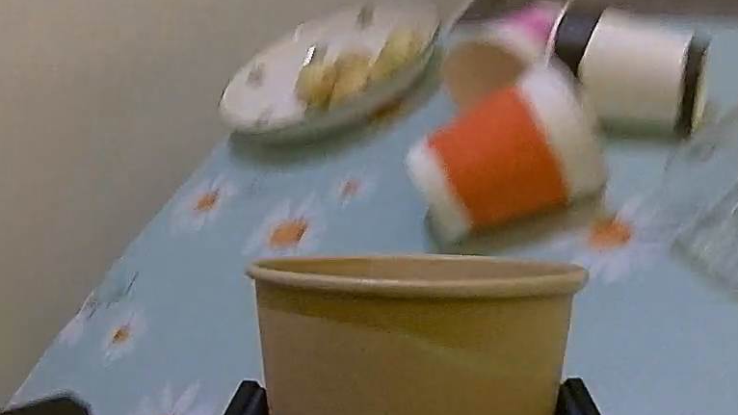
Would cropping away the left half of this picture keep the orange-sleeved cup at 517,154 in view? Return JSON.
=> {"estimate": "yes"}
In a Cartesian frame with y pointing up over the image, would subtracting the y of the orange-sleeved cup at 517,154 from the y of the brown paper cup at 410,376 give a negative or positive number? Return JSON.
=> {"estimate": "negative"}
